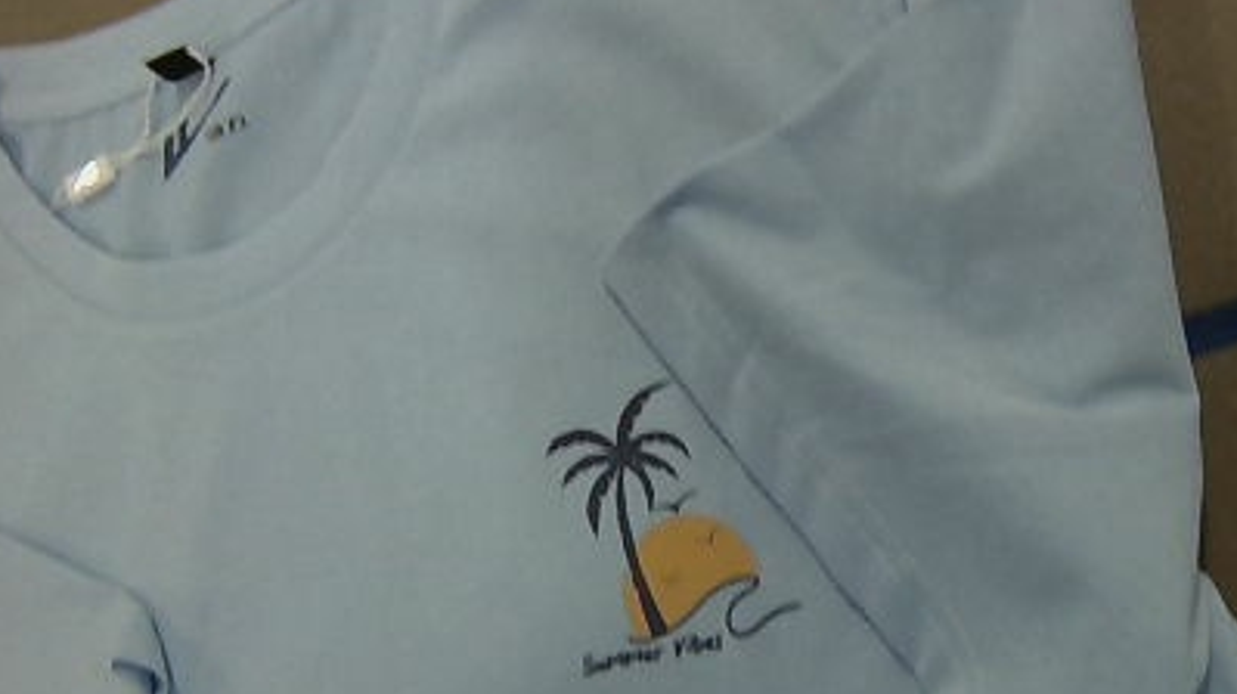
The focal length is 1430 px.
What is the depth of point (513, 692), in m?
0.370
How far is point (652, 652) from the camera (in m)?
0.357
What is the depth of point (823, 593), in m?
0.345
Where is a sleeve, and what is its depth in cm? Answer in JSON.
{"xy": [909, 295], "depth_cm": 34.2}
